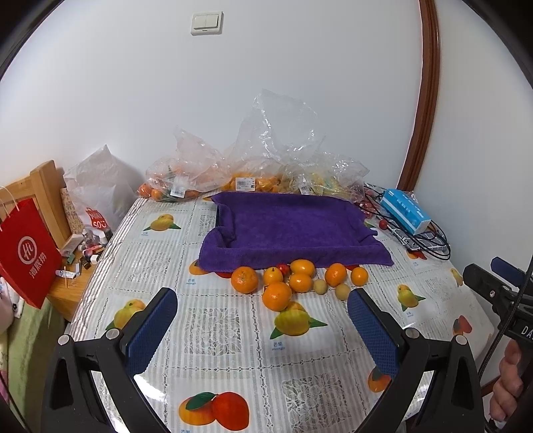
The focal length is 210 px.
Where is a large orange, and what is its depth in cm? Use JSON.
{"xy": [245, 280], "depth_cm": 29.8}
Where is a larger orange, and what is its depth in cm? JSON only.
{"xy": [276, 295], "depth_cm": 27.5}
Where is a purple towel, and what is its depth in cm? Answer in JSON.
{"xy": [262, 230], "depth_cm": 43.6}
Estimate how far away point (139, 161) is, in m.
0.574
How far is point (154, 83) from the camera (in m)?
0.430
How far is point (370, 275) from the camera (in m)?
0.365
